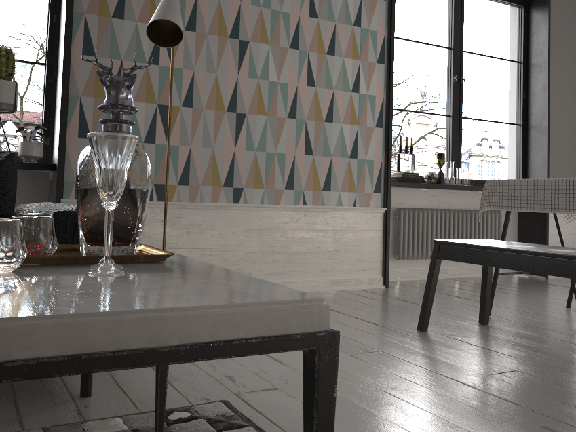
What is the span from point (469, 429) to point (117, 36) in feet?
9.46

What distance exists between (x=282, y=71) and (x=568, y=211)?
2046 millimetres

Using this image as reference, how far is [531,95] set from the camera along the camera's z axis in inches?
215

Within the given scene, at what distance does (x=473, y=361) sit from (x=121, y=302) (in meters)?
2.06

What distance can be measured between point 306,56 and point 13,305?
369cm

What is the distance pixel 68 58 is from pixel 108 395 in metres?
2.15

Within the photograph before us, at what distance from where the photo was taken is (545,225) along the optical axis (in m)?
5.34

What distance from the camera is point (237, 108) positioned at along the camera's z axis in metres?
3.91

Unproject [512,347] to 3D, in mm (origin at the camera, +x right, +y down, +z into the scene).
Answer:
(1014, 592, 2748)

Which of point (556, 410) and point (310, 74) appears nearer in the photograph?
point (556, 410)

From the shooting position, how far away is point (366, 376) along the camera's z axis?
7.35 ft

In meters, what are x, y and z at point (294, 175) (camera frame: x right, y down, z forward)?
(0.04, -0.28, 4.14)

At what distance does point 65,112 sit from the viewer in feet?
11.1

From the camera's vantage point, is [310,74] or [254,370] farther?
[310,74]

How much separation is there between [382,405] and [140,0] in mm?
2787

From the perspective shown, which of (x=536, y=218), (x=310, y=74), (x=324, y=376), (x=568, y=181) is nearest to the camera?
(x=324, y=376)

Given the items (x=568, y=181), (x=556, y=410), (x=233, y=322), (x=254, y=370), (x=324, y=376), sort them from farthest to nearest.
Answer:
1. (x=568, y=181)
2. (x=254, y=370)
3. (x=556, y=410)
4. (x=324, y=376)
5. (x=233, y=322)

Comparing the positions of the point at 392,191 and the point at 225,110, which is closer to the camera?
the point at 225,110

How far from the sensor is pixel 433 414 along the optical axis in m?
1.87

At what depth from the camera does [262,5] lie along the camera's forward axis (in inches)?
156

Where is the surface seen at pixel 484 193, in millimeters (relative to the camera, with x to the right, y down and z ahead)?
(1127, -128, 3417)

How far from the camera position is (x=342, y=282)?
4.34m

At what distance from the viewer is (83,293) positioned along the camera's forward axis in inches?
31.0
